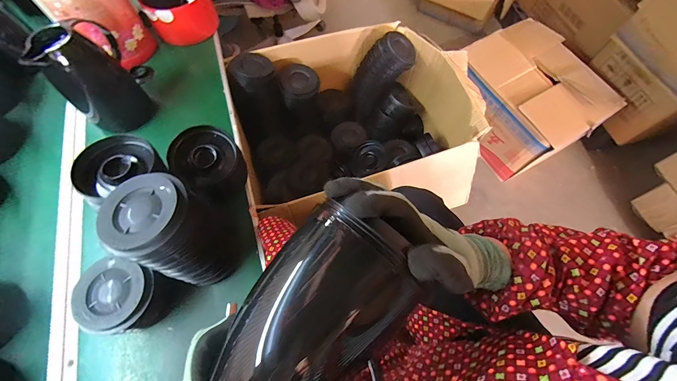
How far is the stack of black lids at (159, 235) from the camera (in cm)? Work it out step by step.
Edges: (101, 204), (241, 261)
Actual size ≈ 25.5 cm
Apparent size = √((241 − 101)² + (261 − 204)²) = 151 px
Focal length ≈ 290 px
Depth = focal length × actual size ÷ apparent size = 290 × 25.5 ÷ 151 = 49.0 cm
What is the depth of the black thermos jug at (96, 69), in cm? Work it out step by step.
Edges: (40, 28), (151, 119)
Actual size ≈ 30.0 cm
Apparent size = √((151 − 40)² + (119 − 28)²) = 144 px
Depth = focal length × actual size ÷ apparent size = 290 × 30.0 ÷ 144 = 60.4 cm
